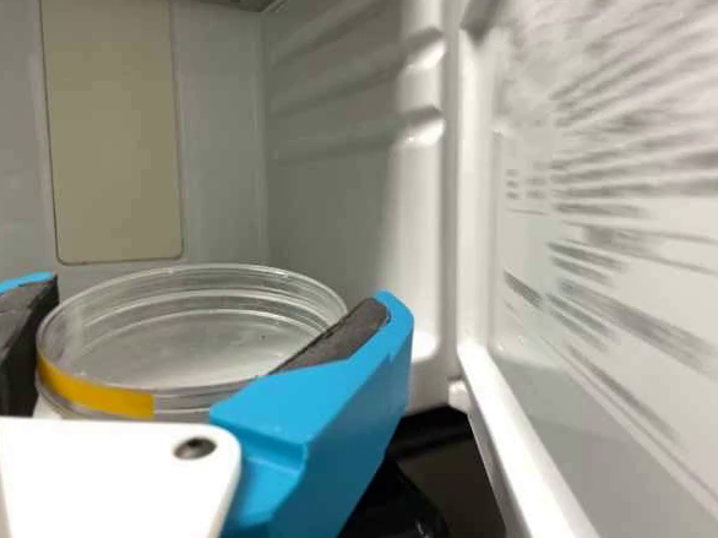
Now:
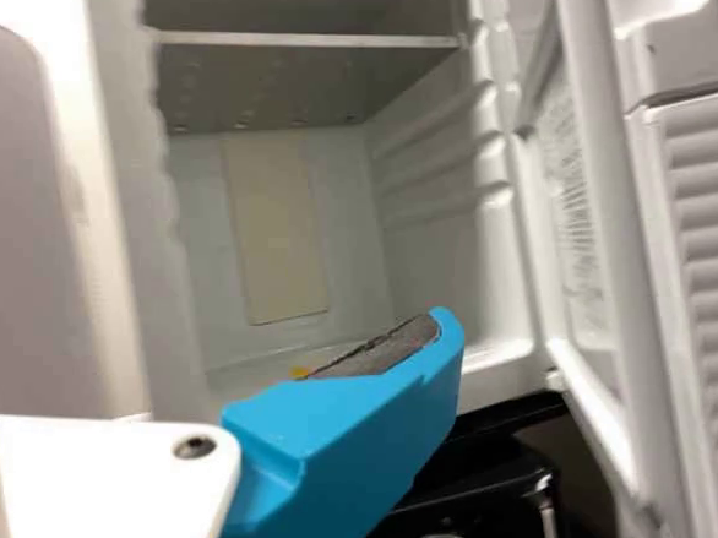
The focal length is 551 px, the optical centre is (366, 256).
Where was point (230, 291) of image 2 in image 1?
[37, 209]
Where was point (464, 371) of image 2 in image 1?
hidden
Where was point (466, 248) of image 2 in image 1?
[369, 198]
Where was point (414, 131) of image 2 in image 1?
[324, 26]
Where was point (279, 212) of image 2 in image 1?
[125, 112]
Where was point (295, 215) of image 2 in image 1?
[149, 120]
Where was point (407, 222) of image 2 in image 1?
[299, 155]
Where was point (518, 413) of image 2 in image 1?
[405, 436]
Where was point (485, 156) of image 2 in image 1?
[416, 68]
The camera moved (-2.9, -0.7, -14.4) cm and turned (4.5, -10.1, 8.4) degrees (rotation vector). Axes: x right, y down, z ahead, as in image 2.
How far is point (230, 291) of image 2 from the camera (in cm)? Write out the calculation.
In image 1: (37, 209)
Lens distortion: small
Corrected for the turn = (37, 209) rotated by (-4.5, 10.1, -8.4) degrees = (157, 292)
Disparity in x = 157 − 230 = -73 px
Pixels from centre = 157 − 366 = -209 px
Depth = (focal length × move right − pixels from centre × move ahead) / disparity = (551 × (-2.9) − (-209) × (-14.4)) / (-73) = (-1597.9 − 3009.6) / (-73) = -4607.5 / (-73) = 63.1 cm
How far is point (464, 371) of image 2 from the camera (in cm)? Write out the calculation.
In image 1: hidden, so can't triangulate
Depth ≈ 43.1 cm
